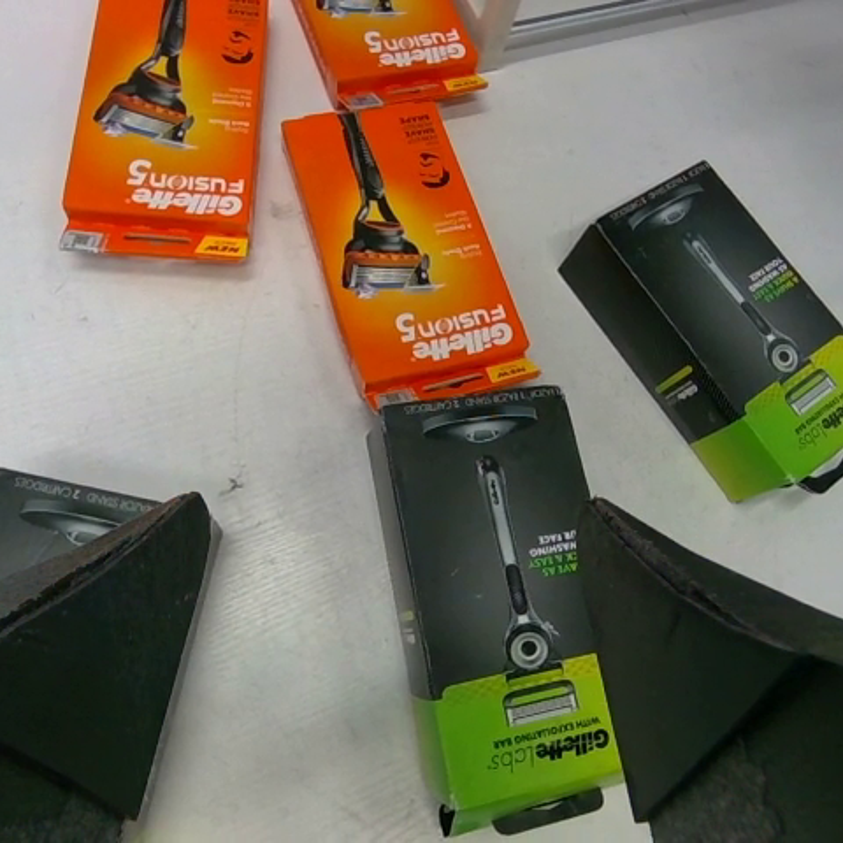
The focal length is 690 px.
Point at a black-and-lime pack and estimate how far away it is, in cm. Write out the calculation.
Pixel: (750, 367)
Endpoints: (630, 202), (836, 478)
Size in pixels = √((836 - 630)² + (478 - 202)²) = 344 px
Actual size ≈ 19.7 cm
Depth = focal length × actual size / size in pixels = 690 × 19.7 / 344 = 39.5 cm
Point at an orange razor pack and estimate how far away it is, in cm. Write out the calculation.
Pixel: (383, 51)
Endpoints: (317, 56), (470, 37)
Size in pixels = √((470 - 317)² + (56 - 37)²) = 154 px
Actual size ≈ 10.3 cm
Depth = focal length × actual size / size in pixels = 690 × 10.3 / 154 = 46.1 cm
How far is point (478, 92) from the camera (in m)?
0.472
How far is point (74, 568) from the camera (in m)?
0.100
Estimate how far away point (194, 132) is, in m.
0.395
